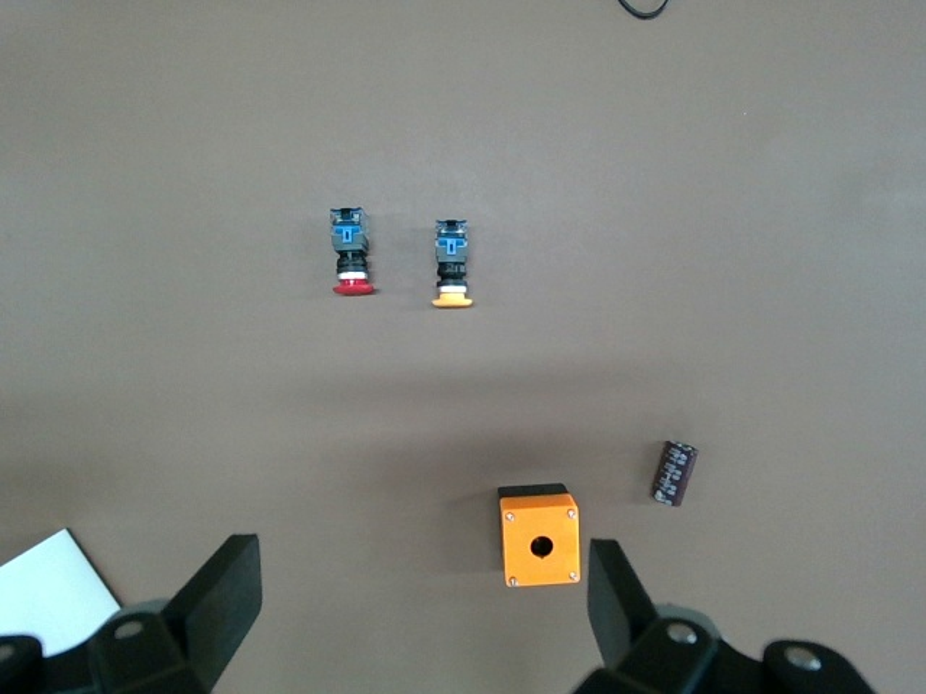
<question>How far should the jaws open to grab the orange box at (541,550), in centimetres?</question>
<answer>7.3 cm</answer>
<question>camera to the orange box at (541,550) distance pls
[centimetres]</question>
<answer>53.9 cm</answer>
